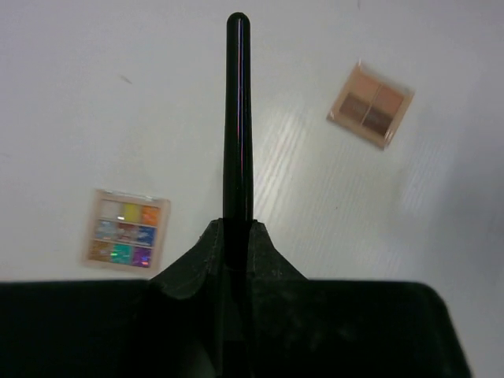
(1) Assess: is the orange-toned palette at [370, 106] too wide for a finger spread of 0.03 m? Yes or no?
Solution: Yes.
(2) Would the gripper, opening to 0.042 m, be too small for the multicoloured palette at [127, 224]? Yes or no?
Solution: Yes.
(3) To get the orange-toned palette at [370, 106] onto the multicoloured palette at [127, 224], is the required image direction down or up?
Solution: Down.
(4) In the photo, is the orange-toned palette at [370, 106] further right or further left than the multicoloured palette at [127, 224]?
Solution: Right.
